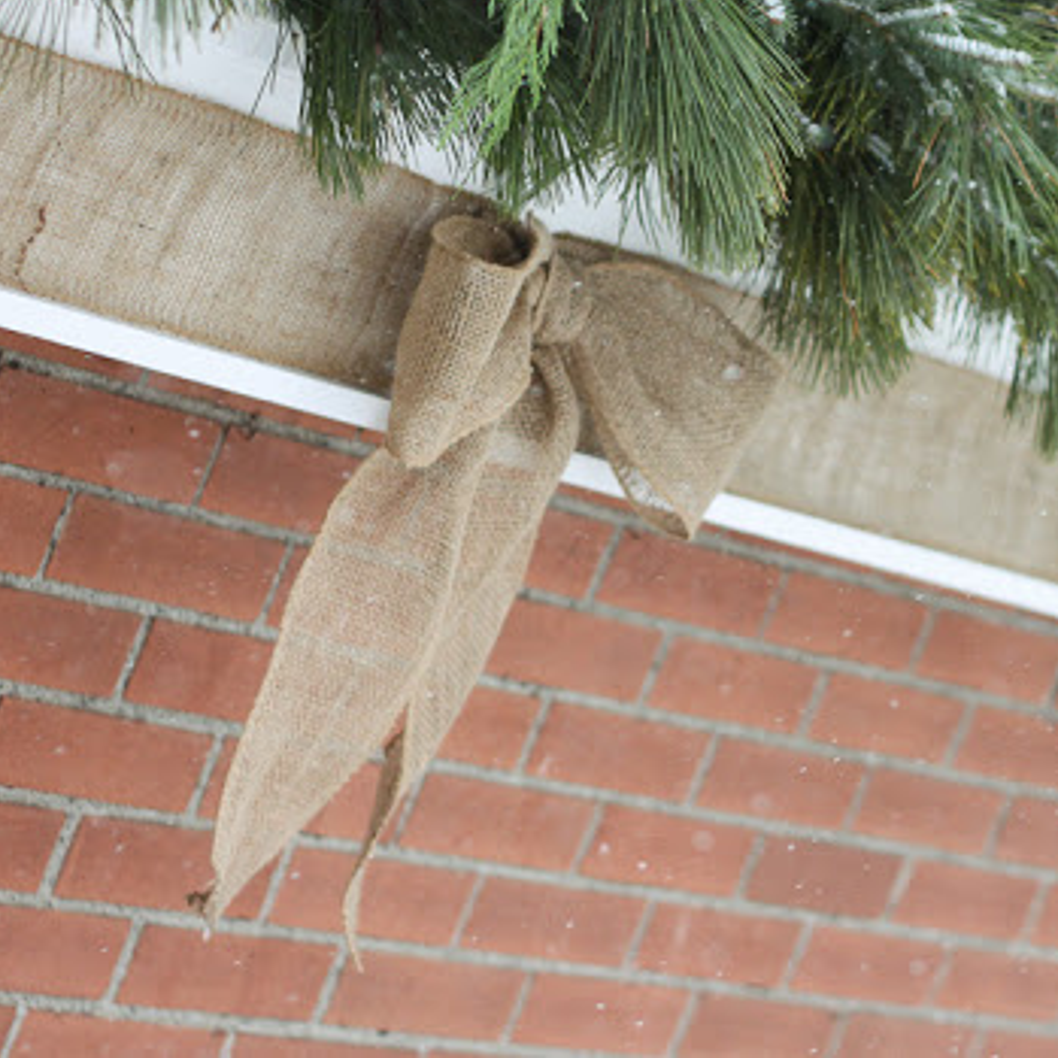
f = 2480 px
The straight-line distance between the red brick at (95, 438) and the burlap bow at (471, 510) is 0.36 m.
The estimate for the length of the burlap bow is 0.60 m.
